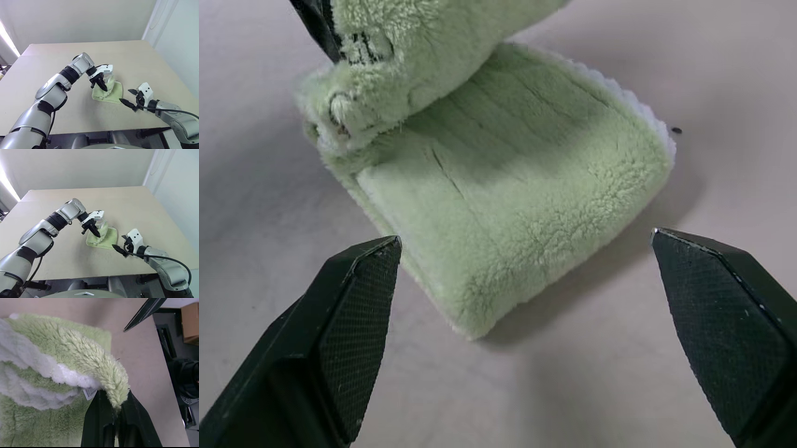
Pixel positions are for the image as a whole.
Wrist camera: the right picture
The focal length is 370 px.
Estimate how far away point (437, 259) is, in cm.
13.3
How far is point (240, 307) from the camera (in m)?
0.16
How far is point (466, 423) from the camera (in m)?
0.13
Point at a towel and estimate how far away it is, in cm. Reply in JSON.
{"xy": [515, 187], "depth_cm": 14.4}
